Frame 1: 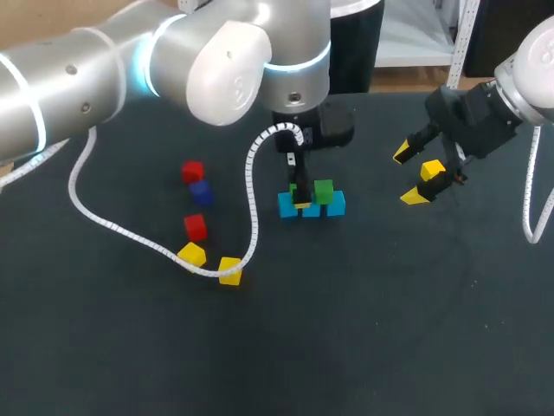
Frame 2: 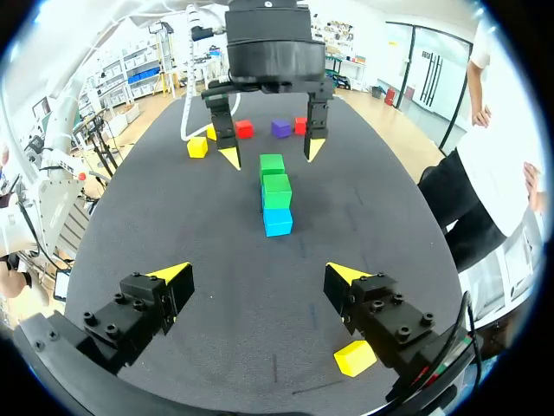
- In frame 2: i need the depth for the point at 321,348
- 5.5 inches from the camera.
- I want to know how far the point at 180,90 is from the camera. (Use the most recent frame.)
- The camera is 119.8 inches from the point at 180,90.
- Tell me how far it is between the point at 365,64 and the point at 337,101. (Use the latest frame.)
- 162.4 inches
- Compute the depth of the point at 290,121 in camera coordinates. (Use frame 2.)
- About 16.9 inches from the camera.
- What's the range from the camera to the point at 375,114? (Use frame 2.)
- Approximately 96.1 inches.
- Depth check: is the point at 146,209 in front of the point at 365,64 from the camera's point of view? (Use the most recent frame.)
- Yes.
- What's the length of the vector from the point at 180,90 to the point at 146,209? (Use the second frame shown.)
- Just about 158.4 inches.
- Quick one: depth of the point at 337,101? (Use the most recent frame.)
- It's 22.2 inches away.
